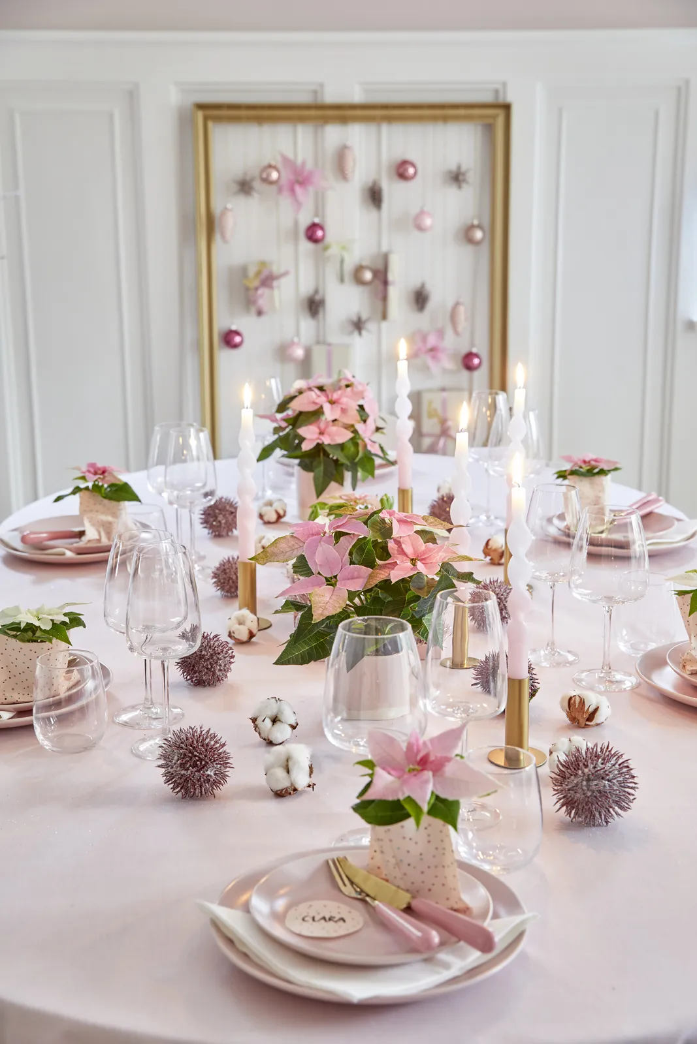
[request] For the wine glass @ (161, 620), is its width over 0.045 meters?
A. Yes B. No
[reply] A
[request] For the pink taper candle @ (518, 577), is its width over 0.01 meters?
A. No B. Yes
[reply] B
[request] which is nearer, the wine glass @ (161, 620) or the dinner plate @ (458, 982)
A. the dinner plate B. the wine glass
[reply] A
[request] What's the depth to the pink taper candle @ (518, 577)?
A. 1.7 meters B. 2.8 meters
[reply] A
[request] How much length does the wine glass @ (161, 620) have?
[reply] 0.2 meters.
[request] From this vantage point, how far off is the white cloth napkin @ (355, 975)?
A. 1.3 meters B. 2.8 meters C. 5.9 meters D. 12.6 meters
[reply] A
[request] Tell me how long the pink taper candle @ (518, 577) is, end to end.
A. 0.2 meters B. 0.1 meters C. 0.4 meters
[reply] A
